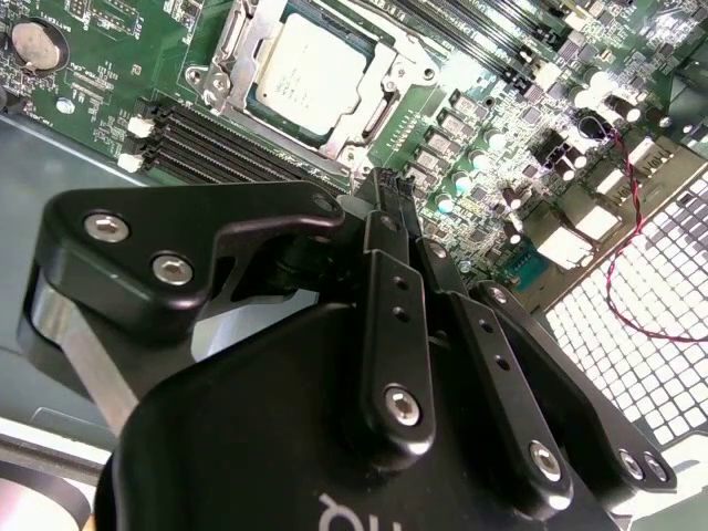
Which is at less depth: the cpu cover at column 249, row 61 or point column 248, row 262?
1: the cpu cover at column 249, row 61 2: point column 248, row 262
2
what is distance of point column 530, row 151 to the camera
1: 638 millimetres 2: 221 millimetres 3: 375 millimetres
2
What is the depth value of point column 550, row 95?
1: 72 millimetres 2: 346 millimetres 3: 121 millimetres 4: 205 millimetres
4
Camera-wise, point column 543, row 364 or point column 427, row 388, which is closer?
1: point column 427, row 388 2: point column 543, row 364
1
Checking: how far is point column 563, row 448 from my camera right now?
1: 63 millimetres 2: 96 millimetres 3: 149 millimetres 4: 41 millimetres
2
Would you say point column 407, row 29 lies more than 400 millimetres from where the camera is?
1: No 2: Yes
1
